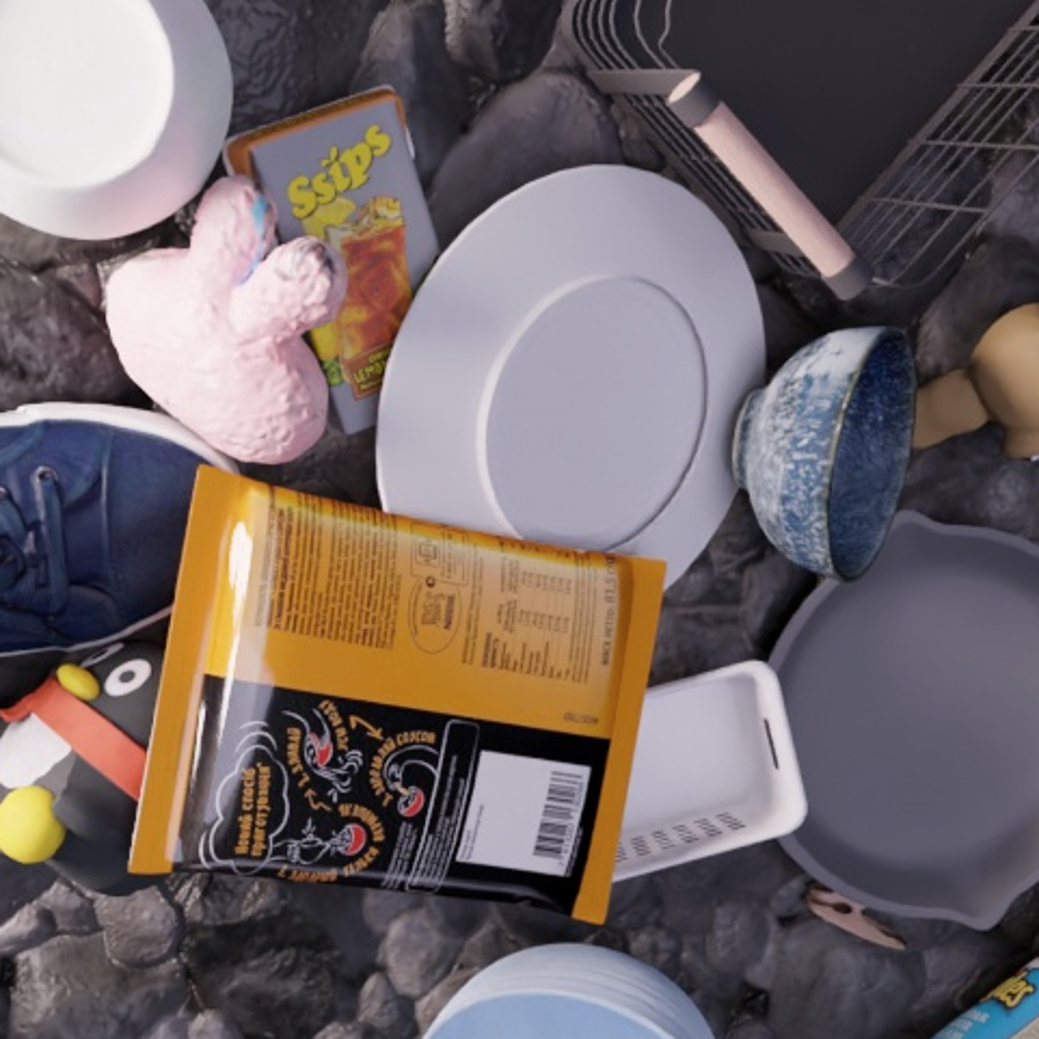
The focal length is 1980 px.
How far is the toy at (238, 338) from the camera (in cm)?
78.3
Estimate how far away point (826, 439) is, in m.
0.858
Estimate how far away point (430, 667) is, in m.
0.802
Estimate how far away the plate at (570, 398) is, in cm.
85.0
